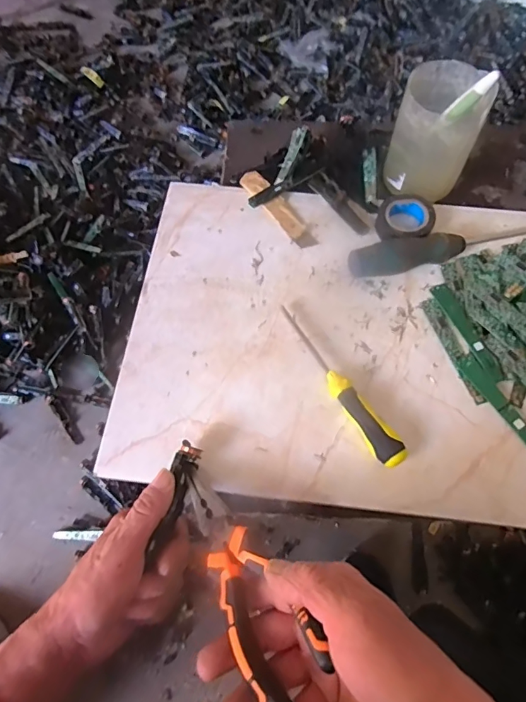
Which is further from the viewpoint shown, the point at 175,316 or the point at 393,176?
the point at 393,176

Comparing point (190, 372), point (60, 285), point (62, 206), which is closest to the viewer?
point (190, 372)

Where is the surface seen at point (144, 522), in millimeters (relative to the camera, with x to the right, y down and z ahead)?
(-78, 113, 306)

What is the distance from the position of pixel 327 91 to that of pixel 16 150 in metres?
0.724

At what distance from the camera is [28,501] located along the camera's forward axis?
752 mm

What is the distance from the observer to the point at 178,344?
15.36 inches

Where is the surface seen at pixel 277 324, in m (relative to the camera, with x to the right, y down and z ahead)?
(0.012, -0.022, 0.399)

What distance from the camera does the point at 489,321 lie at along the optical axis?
39.5 cm

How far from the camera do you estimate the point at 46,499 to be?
0.751 metres

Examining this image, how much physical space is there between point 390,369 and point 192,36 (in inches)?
45.67

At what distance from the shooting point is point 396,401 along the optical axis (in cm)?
37.4

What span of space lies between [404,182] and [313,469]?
28.2 cm

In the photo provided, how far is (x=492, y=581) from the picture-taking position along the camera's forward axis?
69.2 cm

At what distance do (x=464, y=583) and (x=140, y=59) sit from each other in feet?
4.202

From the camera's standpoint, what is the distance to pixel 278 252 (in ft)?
1.411

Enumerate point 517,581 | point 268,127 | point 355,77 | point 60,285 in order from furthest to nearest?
point 355,77
point 60,285
point 517,581
point 268,127

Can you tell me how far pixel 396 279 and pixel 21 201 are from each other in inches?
33.17

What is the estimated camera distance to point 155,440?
1.177 feet

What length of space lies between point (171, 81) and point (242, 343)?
3.255 feet

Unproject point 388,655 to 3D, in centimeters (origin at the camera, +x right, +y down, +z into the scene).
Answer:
(5.7, 13.9, 21.3)

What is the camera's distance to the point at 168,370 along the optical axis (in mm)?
380

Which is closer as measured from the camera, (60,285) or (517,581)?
(517,581)
